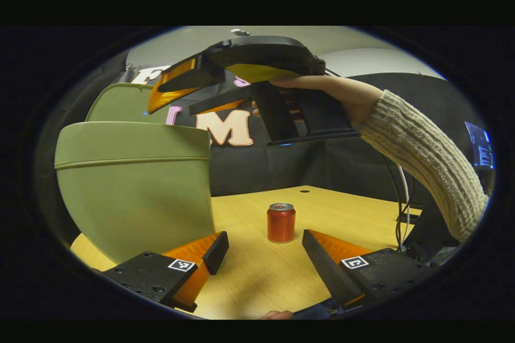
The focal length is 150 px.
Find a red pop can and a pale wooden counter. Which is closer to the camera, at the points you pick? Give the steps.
Red pop can: pixel (281, 222), depth ≈ 29.1 cm
Pale wooden counter: pixel (254, 269), depth ≈ 21.6 cm
Depths: 21.6 < 29.1
Answer: pale wooden counter
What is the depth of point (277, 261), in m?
0.240
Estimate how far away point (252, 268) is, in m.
0.219
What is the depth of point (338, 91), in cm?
10.4
